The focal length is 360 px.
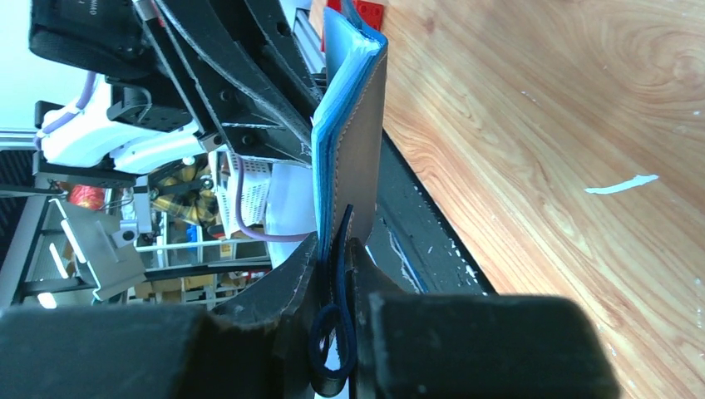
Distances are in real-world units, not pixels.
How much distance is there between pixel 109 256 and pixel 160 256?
4.336 meters

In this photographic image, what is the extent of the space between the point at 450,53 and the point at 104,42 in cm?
25.0

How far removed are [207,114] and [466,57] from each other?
196 mm

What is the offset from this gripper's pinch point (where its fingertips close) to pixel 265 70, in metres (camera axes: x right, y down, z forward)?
(-0.040, -0.088, 0.045)

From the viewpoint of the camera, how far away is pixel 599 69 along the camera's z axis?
0.613ft

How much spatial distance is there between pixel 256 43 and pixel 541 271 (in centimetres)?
21.8

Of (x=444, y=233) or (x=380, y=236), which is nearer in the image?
(x=444, y=233)

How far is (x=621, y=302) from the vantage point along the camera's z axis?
181 millimetres

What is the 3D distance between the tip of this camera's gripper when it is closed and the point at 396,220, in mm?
236

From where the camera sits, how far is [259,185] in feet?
2.993

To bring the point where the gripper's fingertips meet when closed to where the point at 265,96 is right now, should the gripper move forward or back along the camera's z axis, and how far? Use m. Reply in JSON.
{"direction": "forward", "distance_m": 0.032}

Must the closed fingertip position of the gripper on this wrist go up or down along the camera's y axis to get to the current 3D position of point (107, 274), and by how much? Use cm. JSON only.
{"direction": "down", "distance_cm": 12.9}

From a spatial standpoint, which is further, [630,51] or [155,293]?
[155,293]

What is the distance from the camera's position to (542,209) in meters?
0.221

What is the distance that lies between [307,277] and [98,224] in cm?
84.5

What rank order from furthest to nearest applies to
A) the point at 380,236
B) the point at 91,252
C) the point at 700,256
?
1. the point at 91,252
2. the point at 380,236
3. the point at 700,256

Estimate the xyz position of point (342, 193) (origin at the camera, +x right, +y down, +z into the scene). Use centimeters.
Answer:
(-0.2, -0.1, 12.5)

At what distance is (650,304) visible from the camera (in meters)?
0.170

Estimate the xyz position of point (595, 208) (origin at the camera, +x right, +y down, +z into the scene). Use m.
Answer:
(0.134, 0.006, 0.191)

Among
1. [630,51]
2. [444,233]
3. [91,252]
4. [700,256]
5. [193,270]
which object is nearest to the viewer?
[700,256]

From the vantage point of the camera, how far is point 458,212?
0.291m

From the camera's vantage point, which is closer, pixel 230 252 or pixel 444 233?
pixel 444 233

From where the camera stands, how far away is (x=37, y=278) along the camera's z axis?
4176mm

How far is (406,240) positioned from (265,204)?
0.680 m

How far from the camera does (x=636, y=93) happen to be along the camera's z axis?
0.564ft

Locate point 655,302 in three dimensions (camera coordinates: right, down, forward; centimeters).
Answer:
(14.6, 5.0, 16.8)

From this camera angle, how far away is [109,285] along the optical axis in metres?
0.658
